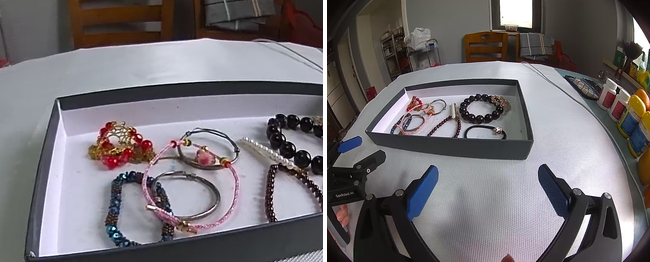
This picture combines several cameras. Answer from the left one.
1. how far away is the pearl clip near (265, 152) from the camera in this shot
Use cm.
Around 23.4 cm.
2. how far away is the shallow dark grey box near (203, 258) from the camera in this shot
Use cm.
Around 13.4 cm.
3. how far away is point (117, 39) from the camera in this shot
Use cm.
Around 116.2 cm.
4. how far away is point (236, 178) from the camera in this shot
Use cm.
Around 20.2 cm.
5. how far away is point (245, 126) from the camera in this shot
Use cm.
Around 28.0 cm.
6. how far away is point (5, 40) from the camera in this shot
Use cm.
Around 109.2 cm.
